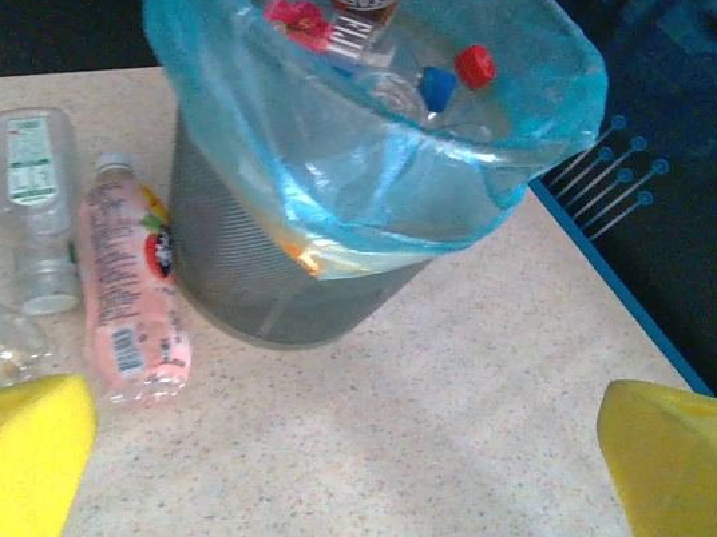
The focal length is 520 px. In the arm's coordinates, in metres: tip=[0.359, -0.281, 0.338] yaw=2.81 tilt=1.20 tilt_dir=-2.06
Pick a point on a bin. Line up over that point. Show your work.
Bin: at (297, 257)
Going straight down, the gripper lands: below the picture
Offset right in the picture ≈ 0.019 m
Offset up in the picture ≈ 0.109 m
Picture right, in the arm's axes = (cos(yaw), sin(yaw)) = (cos(2.81), sin(2.81)) = (-0.946, 0.326)
Picture up, in the arm's axes = (-sin(yaw), cos(yaw)) = (-0.326, -0.946)
Move = offset right × picture right + offset up × picture up = 0.019 × (-0.946, 0.326) + 0.109 × (-0.326, -0.946) = (-0.054, -0.097) m
Target = tip + move = (0.359, -0.281) + (-0.054, -0.097) = (0.305, -0.378) m
Length of the move = √((-0.054)² + (-0.097)²) = 0.111 m
Lined up to begin with (within 0.02 m)? 0.111 ≥ 0.02, so no
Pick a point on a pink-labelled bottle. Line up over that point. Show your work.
Pink-labelled bottle: at (130, 297)
Going straight down, the gripper lands: below the picture
Offset right in the picture ≈ -0.056 m
Offset up in the picture ≈ 0.156 m
Picture right, in the arm's axes = (cos(yaw), sin(yaw)) = (cos(2.81), sin(2.81)) = (-0.946, 0.326)
Picture up, in the arm's axes = (-sin(yaw), cos(yaw)) = (-0.326, -0.946)
Move = offset right × picture right + offset up × picture up = -0.056 × (-0.946, 0.326) + 0.156 × (-0.326, -0.946) = (0.002, -0.166) m
Target = tip + move = (0.359, -0.281) + (0.002, -0.166) = (0.361, -0.447) m
Length of the move = √(0.002² + (-0.166)²) = 0.166 m
Lined up to begin with (within 0.02 m)? 0.166 ≥ 0.02, so no
